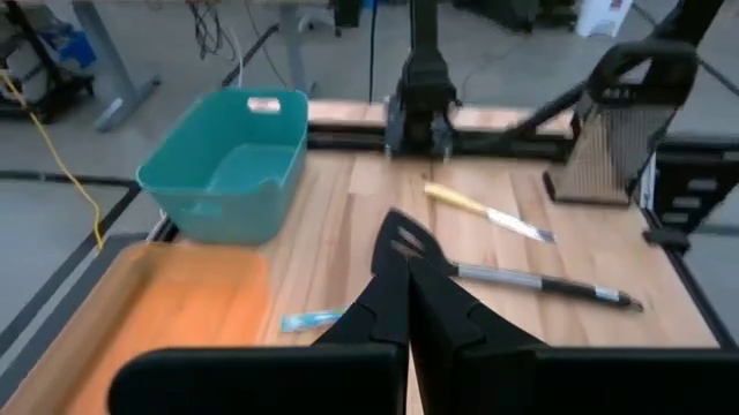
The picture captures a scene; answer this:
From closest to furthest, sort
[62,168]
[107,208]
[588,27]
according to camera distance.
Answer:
[107,208]
[62,168]
[588,27]

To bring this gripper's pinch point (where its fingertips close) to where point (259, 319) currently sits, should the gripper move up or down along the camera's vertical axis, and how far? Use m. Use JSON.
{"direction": "down", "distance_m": 0.117}

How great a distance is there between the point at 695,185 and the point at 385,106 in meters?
0.603

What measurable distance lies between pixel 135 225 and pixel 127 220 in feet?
0.193

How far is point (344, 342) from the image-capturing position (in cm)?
6.0

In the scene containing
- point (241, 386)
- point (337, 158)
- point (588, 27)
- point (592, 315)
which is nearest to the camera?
point (241, 386)

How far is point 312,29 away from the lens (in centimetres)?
350.8

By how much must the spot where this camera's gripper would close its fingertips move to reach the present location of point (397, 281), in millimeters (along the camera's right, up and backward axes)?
(-4, 3, 24)

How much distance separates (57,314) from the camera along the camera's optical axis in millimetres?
657

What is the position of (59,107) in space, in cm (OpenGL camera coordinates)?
(-209.7, 69.2, -247.7)

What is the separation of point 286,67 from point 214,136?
2.476 m

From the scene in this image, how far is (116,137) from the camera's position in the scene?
7.503 feet

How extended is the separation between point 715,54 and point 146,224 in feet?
13.639

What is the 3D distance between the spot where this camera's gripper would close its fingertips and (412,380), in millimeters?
344

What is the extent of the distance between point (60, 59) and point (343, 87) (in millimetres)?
1944

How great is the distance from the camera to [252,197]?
47.2 cm

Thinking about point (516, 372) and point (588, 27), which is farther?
point (588, 27)

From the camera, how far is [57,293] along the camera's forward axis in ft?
4.857

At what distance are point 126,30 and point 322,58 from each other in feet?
6.762

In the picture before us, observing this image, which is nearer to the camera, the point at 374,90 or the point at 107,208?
the point at 107,208

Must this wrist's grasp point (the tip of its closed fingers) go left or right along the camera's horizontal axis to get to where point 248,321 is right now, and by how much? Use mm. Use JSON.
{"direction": "left", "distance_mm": 164}

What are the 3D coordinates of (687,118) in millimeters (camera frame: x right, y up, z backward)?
(1996, 588, -2341)

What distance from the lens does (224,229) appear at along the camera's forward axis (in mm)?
515

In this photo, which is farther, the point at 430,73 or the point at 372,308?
the point at 430,73

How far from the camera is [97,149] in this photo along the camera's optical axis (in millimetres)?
2197

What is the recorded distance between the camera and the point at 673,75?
468mm

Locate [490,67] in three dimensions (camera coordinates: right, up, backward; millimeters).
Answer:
(906, 1107, -2868)
